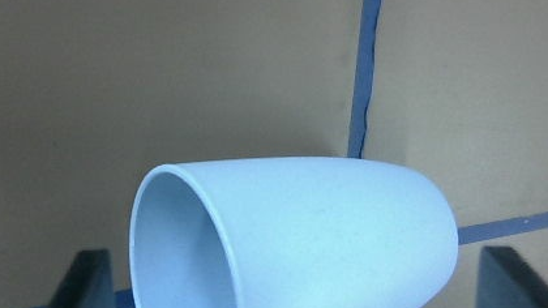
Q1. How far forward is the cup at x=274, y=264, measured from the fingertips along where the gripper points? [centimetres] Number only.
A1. 1.0

